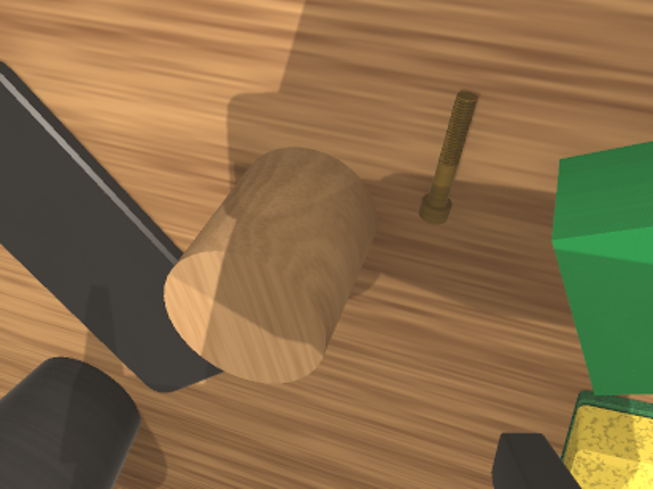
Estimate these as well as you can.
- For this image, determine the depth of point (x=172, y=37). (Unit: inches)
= 8.4
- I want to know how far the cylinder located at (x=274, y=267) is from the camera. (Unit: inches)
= 7.0
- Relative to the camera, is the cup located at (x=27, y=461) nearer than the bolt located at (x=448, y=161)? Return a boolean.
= false
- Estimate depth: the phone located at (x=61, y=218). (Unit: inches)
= 10.5
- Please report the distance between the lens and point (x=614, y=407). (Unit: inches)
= 9.5
